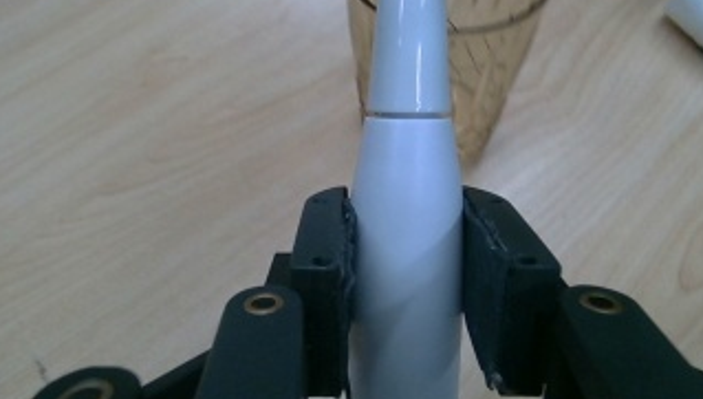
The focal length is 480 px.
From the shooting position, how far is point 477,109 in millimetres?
210

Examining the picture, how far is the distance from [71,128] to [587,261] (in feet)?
0.934

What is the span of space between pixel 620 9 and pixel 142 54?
29.9 cm

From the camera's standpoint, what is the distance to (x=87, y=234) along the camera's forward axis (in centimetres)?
24.2

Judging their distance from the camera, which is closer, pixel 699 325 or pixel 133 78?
pixel 699 325

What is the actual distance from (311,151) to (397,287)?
0.178 m

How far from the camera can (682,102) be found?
0.262 meters

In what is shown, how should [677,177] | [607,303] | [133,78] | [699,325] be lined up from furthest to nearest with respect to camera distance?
[133,78], [677,177], [699,325], [607,303]

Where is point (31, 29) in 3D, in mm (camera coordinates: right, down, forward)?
(-209, -111, 312)

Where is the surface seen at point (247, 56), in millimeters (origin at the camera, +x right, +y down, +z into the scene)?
(-63, -87, 292)

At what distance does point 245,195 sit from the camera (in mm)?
248

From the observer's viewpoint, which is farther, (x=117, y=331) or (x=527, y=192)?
(x=527, y=192)

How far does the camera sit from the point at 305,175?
0.826 feet

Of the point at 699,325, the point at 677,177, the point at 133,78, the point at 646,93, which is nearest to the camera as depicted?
the point at 699,325

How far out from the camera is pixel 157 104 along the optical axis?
0.278 m

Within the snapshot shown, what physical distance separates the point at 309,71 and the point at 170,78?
8.4 cm

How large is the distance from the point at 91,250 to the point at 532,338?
0.228 metres

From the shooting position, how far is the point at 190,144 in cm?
26.4

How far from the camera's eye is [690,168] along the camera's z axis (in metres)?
0.243

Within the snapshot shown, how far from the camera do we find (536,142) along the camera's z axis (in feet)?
0.836

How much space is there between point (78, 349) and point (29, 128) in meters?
0.138

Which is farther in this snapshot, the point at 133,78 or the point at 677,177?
the point at 133,78

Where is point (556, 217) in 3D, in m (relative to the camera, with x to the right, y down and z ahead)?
(0.101, 0.009, 0.235)
